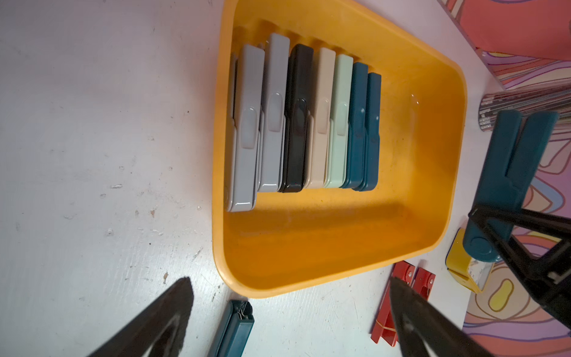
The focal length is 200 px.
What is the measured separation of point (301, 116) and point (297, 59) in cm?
5.1

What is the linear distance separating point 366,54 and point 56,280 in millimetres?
363

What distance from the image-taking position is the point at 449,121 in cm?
30.7

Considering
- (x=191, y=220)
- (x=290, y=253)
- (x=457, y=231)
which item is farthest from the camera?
(x=457, y=231)

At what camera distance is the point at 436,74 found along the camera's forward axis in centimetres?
27.8

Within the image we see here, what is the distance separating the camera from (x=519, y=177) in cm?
19.3

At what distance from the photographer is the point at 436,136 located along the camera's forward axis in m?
0.324

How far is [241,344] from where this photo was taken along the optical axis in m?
0.215

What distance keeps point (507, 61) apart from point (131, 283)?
0.800 meters

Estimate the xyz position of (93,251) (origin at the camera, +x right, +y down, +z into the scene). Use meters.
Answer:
(-0.162, 0.058, 0.173)

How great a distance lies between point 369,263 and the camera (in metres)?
0.235

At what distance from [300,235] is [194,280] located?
0.414ft

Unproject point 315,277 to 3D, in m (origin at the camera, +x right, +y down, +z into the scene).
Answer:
(0.029, 0.090, 0.197)

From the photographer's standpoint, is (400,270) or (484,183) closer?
(484,183)

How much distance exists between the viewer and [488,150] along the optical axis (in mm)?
206

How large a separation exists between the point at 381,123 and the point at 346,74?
0.121 m

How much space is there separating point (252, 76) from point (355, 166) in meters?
0.151

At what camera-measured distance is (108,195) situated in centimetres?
17.3

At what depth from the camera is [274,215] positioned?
24.4 centimetres

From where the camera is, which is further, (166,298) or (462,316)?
(462,316)

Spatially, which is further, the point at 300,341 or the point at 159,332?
the point at 300,341

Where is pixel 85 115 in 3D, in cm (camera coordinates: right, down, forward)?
(-15.7, -4.7, 15.9)

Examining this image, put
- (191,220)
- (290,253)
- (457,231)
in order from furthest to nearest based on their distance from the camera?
(457,231) → (290,253) → (191,220)
